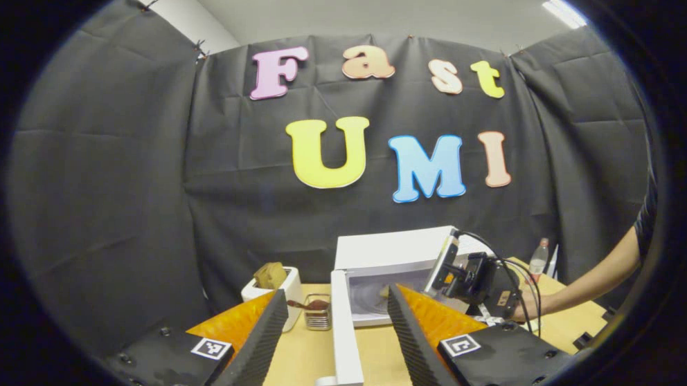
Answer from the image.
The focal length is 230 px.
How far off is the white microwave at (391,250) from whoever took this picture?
Close to 58.7cm.
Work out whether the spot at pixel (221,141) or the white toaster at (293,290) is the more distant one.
The spot at pixel (221,141) is further.
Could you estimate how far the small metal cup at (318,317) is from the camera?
The small metal cup at (318,317) sits about 54.6cm away.
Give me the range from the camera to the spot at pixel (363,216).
88.3cm from the camera.
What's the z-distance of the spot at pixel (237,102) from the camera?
Estimated at 83.7cm.
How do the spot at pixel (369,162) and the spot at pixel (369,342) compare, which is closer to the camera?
The spot at pixel (369,342) is in front.
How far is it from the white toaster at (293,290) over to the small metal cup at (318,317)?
Around 12.3cm, point to point.
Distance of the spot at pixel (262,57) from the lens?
Looks like 85.0cm.
